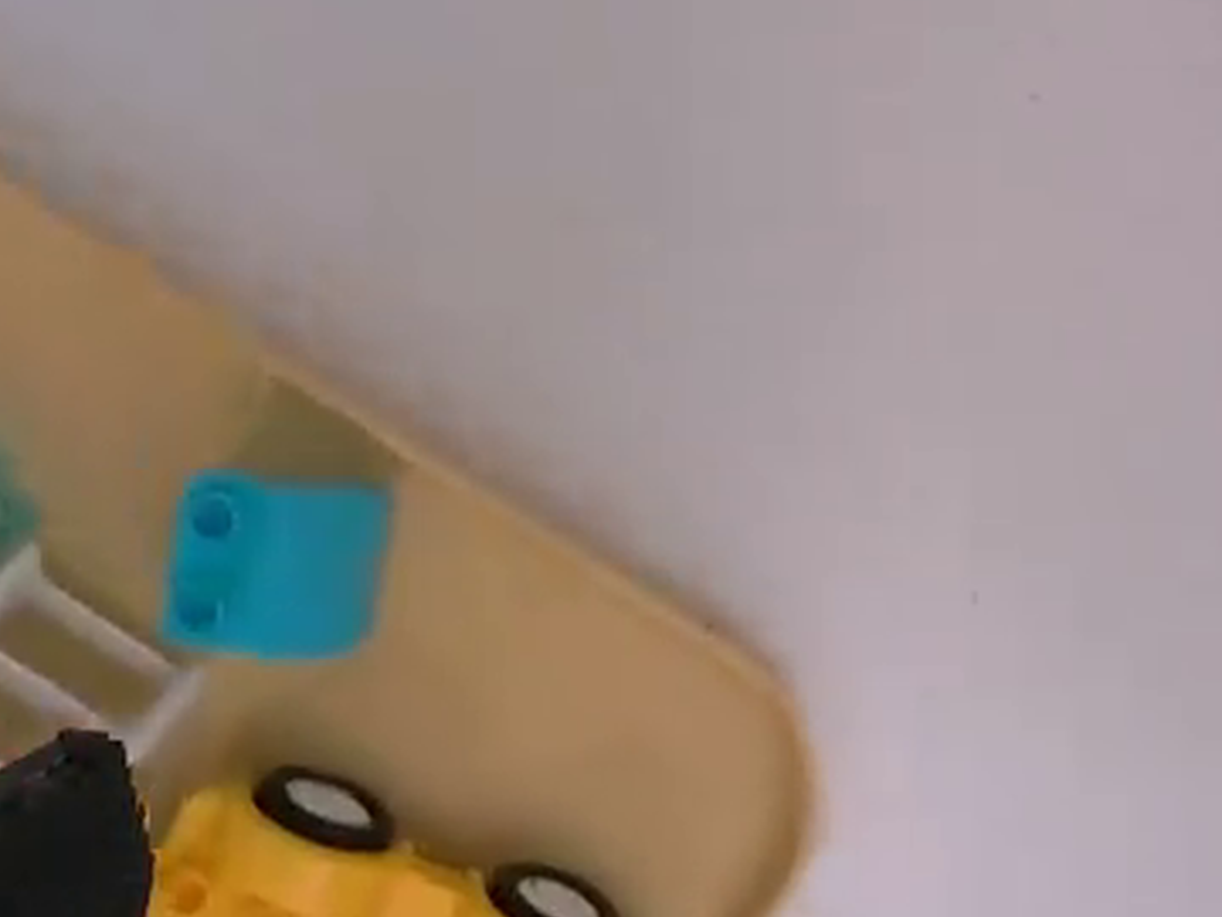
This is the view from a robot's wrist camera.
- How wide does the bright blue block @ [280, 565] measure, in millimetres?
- Close to 40 millimetres.
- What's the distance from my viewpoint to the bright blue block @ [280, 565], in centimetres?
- Approximately 24.6 centimetres.
